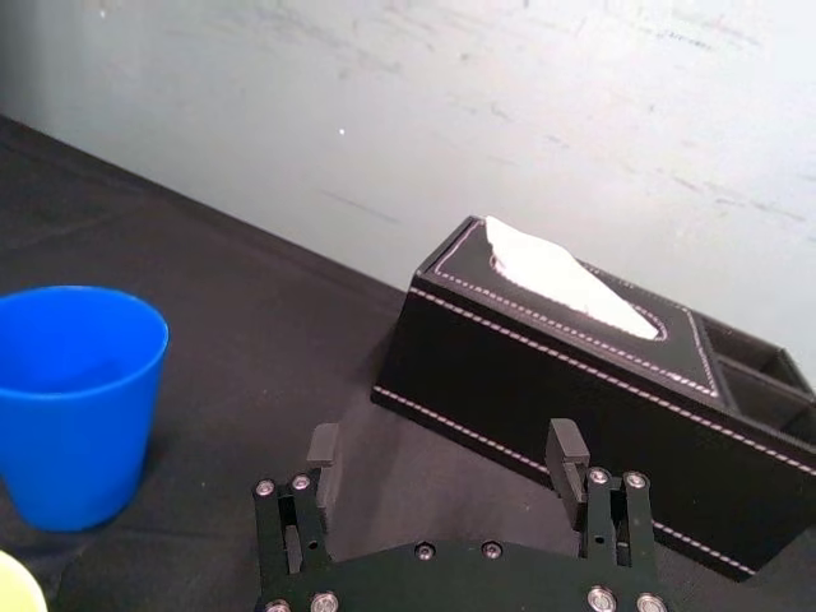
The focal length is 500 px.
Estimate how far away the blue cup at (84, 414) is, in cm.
19.8
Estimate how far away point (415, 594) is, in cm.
11.3
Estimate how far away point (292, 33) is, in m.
0.64
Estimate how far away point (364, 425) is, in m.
0.30
